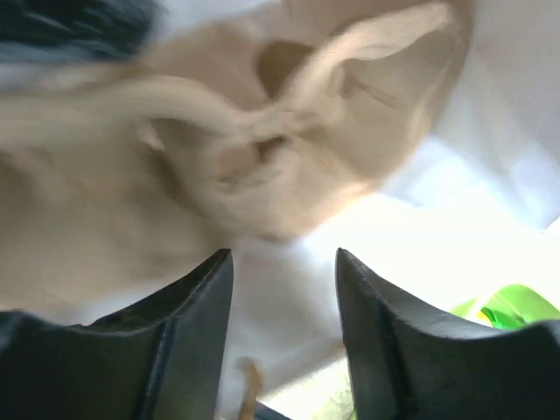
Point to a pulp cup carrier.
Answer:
[297,122]

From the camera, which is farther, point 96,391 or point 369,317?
point 369,317

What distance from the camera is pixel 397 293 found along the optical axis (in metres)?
0.094

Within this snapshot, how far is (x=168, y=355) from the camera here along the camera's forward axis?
6.7 cm

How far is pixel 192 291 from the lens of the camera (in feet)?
0.311

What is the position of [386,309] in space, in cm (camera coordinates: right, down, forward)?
(2.3, 2.2, 8.1)

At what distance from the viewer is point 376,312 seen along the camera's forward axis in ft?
0.266

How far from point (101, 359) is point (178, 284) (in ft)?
0.172

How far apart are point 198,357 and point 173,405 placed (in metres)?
0.016

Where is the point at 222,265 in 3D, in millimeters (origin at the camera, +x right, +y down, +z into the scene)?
(-23, 18, 123)

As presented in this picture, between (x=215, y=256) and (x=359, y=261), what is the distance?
0.054 m

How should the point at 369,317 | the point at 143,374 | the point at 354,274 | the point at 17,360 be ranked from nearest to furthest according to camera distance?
the point at 17,360
the point at 143,374
the point at 369,317
the point at 354,274

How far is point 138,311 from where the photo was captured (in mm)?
81

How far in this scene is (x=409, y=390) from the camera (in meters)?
0.062

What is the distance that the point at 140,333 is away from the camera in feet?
0.187

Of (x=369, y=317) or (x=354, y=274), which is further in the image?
(x=354, y=274)

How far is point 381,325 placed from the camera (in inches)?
3.01
